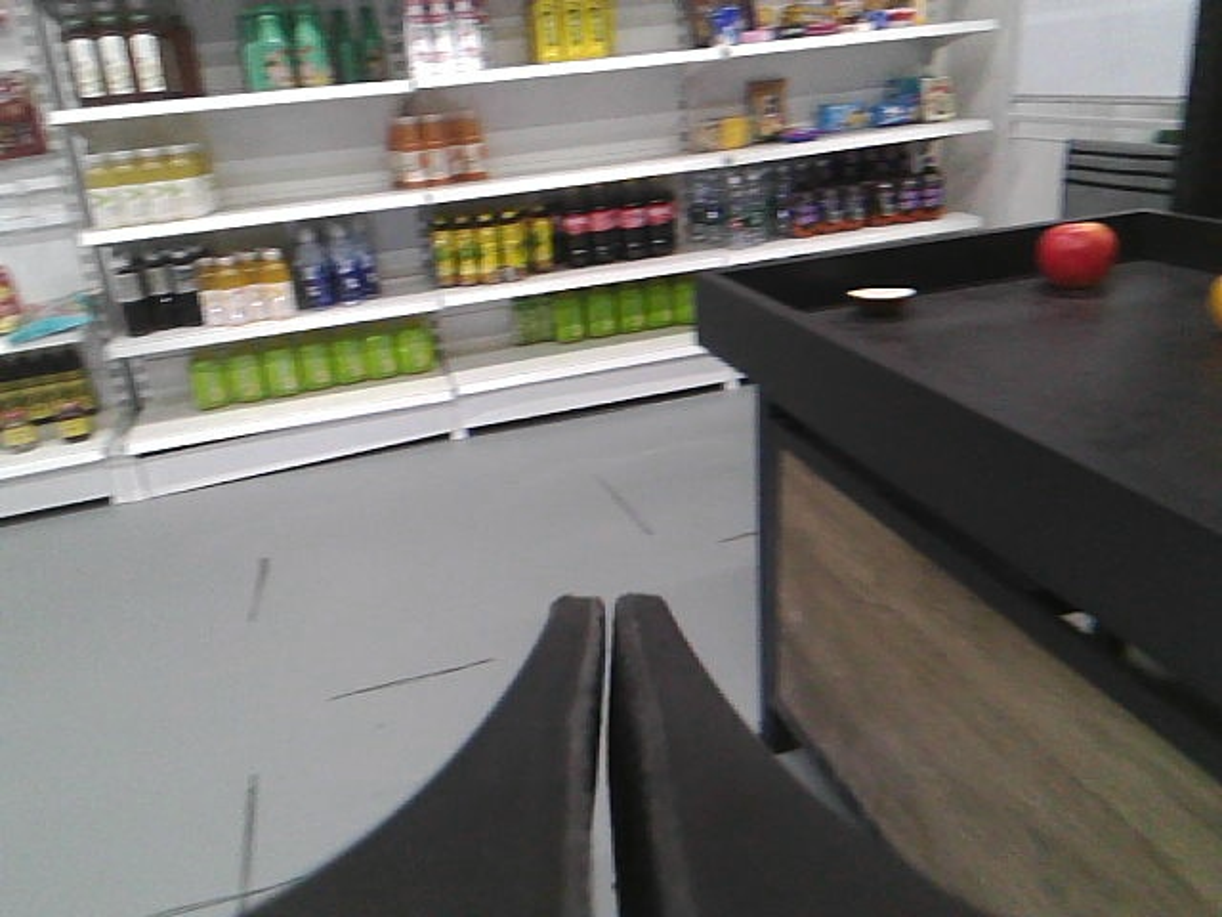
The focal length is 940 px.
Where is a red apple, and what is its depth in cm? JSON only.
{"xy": [1075, 253], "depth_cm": 125.9}
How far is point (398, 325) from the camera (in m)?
2.929
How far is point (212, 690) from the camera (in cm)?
177.2
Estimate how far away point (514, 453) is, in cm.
273.2
